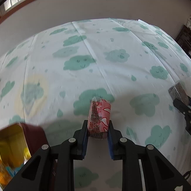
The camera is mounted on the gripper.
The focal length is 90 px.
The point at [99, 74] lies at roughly seventeen centimetres from the camera.
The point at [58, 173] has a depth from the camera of four centimetres.
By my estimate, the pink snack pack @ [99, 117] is ten centimetres from the camera.
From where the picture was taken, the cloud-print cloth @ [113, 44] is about twenty-one centimetres away.
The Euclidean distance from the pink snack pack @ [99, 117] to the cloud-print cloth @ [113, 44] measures twenty centimetres.
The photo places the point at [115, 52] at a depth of twenty centimetres.
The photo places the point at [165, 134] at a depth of twelve centimetres.
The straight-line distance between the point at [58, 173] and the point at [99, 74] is sixteen centimetres.
